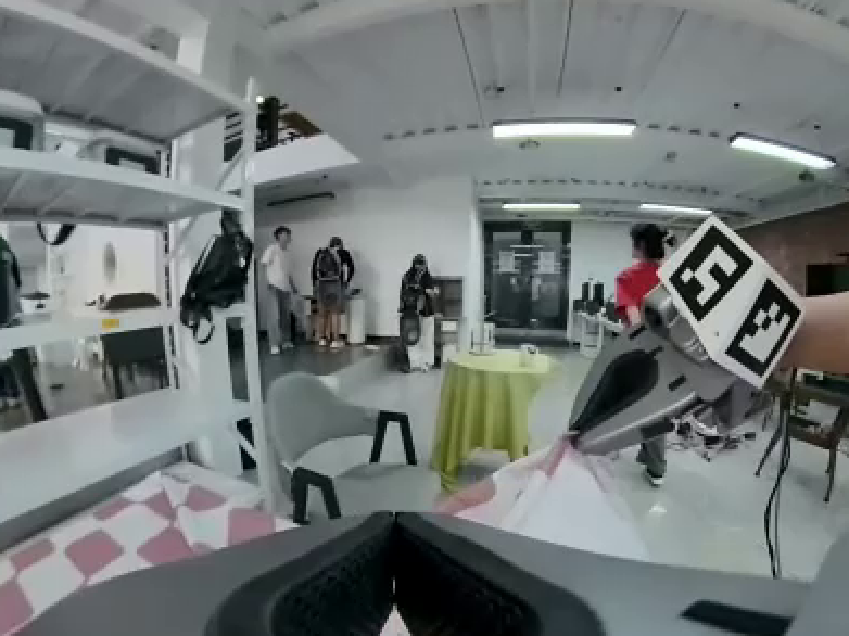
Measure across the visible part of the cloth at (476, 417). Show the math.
Real span ≈ 44.1 cm
Edge pixels: (440, 411), (525, 427)
Span in the image = √((525 − 440)² + (427 − 411)²) = 86 px
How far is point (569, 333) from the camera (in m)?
5.14
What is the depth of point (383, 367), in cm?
444.9
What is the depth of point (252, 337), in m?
1.32
